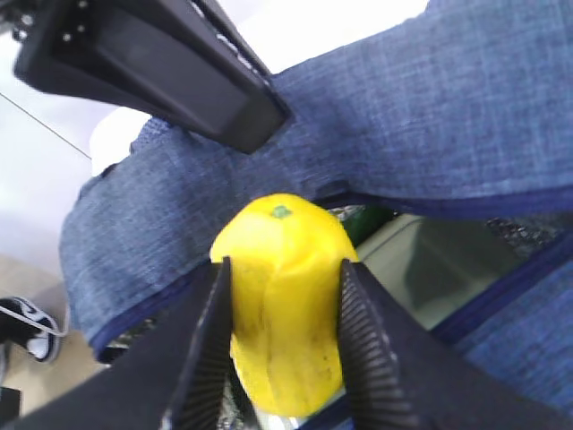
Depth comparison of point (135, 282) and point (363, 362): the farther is point (135, 282).
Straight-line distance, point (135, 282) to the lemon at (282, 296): 2.7 inches.
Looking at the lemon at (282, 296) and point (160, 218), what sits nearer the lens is the lemon at (282, 296).
